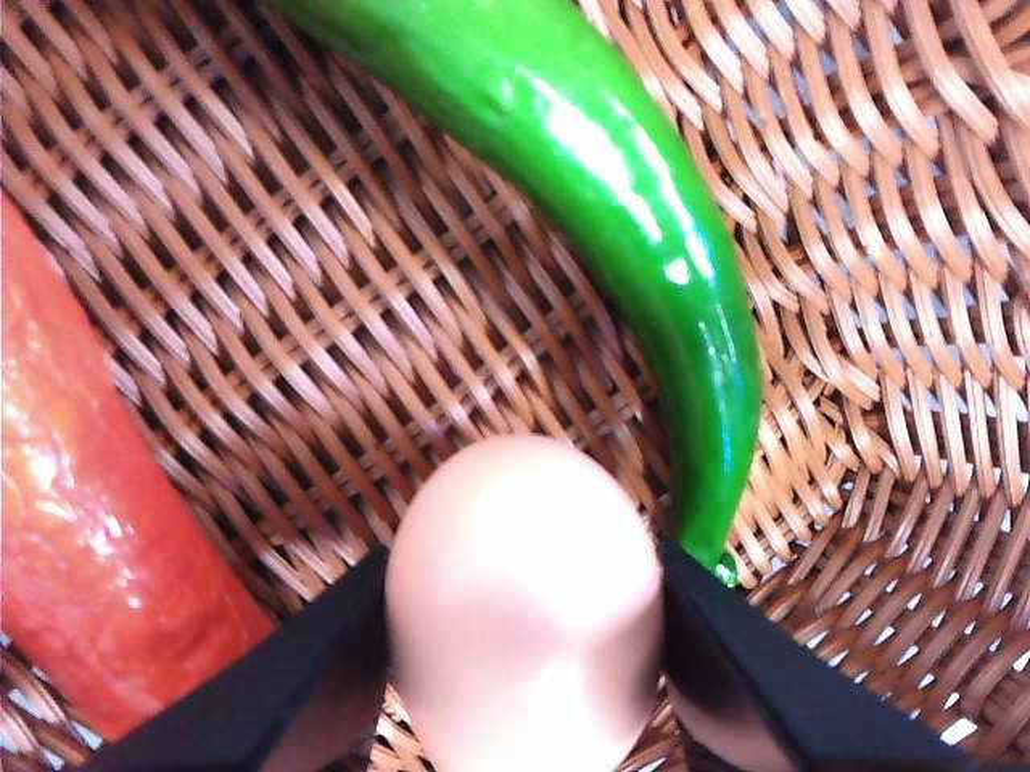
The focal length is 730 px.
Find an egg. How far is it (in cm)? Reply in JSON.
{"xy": [523, 574], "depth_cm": 9.2}
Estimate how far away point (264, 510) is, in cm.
13.5
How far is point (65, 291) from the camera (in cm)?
10.6
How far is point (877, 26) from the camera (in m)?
0.102
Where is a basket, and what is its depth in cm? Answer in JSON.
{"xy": [327, 301], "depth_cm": 12.9}
